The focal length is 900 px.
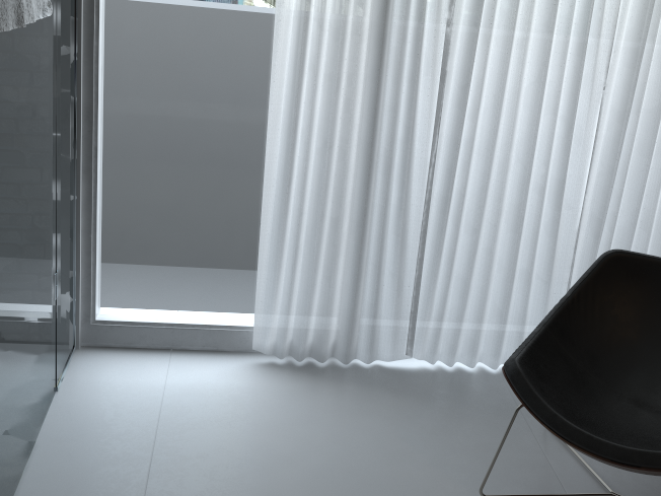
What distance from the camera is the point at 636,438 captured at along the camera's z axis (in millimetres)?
2610

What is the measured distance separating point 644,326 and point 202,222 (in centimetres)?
164

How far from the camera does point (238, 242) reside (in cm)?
346

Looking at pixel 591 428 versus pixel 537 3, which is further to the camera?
pixel 537 3

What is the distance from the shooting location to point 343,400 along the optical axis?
3.26m

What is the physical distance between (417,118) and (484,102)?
0.84 ft

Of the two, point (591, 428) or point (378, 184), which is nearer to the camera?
point (591, 428)

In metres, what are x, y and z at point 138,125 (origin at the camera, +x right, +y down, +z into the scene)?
(-0.70, -0.45, 3.28)

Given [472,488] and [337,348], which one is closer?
[472,488]

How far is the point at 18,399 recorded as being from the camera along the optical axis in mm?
2564

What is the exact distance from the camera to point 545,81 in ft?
10.4

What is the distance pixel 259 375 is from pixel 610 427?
4.33 feet

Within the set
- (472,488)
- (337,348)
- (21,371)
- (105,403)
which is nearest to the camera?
(21,371)

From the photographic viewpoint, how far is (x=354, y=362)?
355 centimetres

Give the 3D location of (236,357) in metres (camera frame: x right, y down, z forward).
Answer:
(-0.36, 0.42, 3.51)

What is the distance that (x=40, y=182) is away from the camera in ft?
8.72

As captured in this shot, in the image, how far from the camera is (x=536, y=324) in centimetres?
354

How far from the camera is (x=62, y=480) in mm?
2675

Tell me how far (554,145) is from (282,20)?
1116 millimetres

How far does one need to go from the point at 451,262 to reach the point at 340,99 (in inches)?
29.8

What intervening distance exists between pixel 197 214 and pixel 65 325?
62cm

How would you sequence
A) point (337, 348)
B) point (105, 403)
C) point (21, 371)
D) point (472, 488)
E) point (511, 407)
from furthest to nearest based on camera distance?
point (337, 348), point (511, 407), point (105, 403), point (472, 488), point (21, 371)

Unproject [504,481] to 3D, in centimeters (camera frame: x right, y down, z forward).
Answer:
(55, 74, 285)
